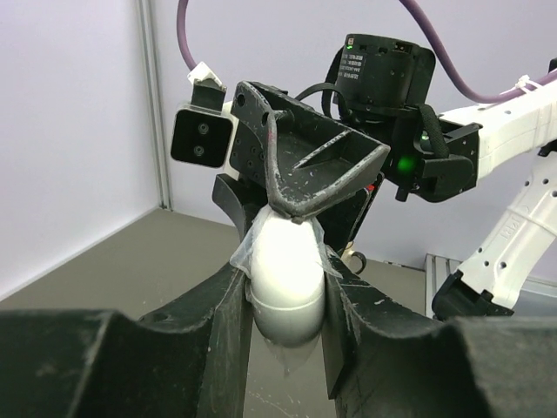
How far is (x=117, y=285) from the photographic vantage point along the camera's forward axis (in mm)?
648

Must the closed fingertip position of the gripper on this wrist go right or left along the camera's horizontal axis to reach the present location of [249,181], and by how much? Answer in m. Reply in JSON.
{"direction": "left", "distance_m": 0.025}

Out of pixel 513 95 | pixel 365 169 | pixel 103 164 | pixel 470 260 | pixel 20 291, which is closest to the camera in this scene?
pixel 365 169

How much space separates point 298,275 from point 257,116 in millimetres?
115

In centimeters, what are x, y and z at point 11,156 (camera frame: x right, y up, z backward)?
(-48.1, 9.4, -59.5)

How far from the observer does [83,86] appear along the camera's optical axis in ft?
2.29

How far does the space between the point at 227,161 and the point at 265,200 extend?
0.06 meters

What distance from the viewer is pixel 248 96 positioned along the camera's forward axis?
0.656ft

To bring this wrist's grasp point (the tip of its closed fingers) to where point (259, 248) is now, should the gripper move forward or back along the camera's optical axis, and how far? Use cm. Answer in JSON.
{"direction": "back", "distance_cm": 3.6}

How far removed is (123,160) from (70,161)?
14.5 cm

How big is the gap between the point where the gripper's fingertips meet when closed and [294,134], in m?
0.08

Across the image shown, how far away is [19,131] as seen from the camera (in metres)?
0.60

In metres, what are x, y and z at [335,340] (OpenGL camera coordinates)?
(0.014, -0.034, -0.087)

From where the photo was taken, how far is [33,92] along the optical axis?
1.992 feet

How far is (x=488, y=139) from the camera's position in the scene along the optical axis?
297 mm

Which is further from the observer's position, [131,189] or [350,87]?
[131,189]

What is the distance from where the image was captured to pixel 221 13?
2.454ft

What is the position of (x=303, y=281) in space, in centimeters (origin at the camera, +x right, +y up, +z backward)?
(0.6, -2.2, -10.6)

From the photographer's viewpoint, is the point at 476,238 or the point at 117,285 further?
the point at 476,238

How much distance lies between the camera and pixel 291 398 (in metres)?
0.46

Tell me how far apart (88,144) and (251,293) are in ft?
2.52

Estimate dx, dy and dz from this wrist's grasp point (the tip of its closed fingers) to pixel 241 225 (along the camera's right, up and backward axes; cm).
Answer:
(-2.6, 1.0, -5.7)

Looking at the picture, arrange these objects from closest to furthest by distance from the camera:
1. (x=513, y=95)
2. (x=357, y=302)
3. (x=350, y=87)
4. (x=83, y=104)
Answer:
1. (x=357, y=302)
2. (x=350, y=87)
3. (x=513, y=95)
4. (x=83, y=104)

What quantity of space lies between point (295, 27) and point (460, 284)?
1.916 ft

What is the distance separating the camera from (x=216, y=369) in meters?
0.07

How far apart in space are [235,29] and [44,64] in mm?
382

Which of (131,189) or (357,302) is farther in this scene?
(131,189)
